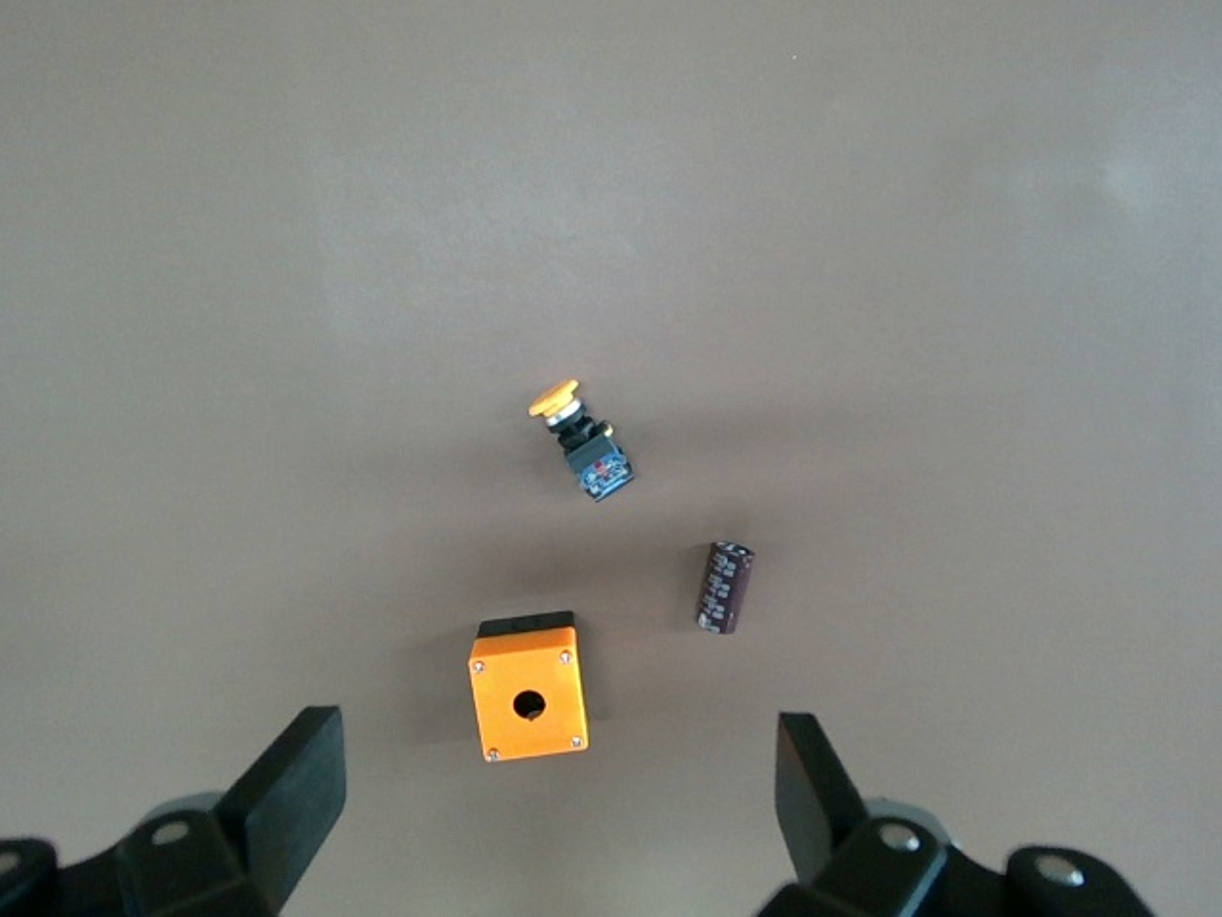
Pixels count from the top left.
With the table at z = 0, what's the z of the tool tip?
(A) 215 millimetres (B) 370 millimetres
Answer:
B
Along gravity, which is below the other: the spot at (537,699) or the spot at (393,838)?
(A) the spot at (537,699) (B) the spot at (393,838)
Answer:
B
